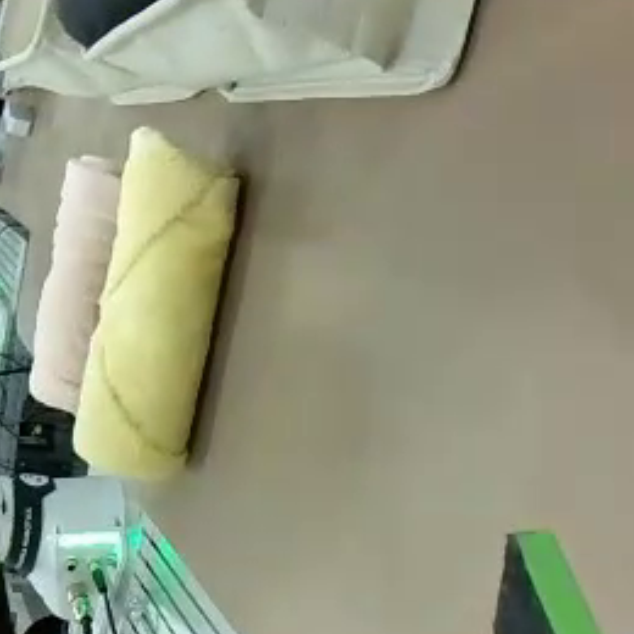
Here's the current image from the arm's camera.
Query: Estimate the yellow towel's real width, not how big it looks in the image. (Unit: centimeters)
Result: Approximately 7.5 cm.
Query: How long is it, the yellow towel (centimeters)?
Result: Around 21.3 cm, longest side.
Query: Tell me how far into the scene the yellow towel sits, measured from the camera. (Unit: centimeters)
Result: Somewhere near 54.1 cm.
